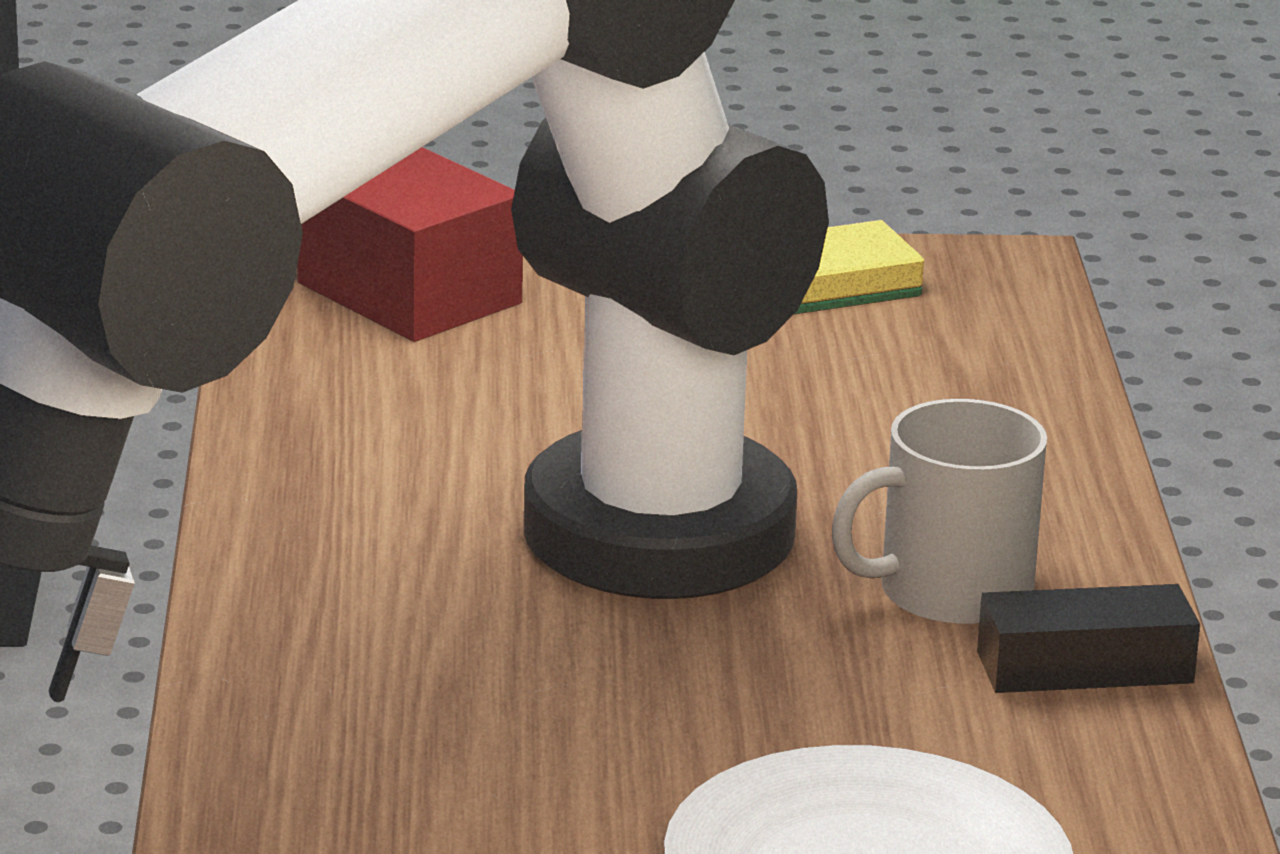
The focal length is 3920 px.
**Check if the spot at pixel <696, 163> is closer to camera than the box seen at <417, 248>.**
Yes

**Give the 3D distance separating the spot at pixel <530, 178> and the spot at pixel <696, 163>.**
~10 cm

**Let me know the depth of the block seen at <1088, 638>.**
~192 cm

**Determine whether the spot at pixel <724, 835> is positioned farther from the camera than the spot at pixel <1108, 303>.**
No

